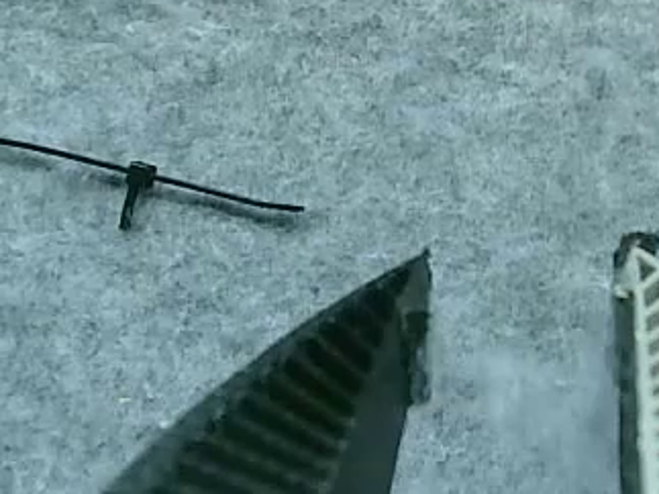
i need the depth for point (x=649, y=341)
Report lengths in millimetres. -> 114 millimetres
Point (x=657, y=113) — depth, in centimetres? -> 17.4 centimetres
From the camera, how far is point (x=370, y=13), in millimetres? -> 190 millimetres
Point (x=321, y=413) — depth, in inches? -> 4.3 inches
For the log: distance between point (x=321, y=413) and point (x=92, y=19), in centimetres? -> 12.8 centimetres
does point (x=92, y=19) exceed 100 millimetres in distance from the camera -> Yes
